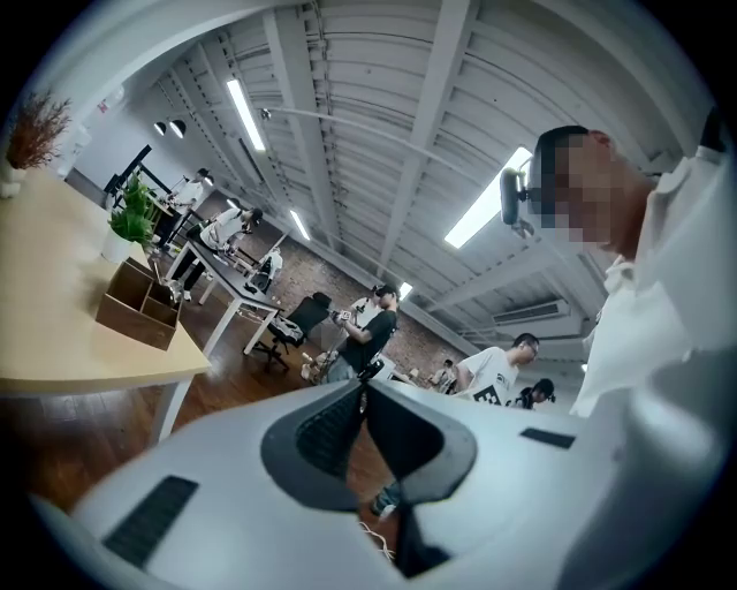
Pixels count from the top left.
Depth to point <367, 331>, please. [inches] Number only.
49.3
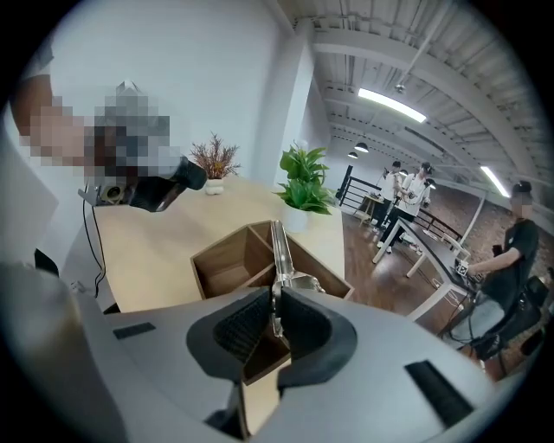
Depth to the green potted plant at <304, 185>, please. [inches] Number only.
14.8
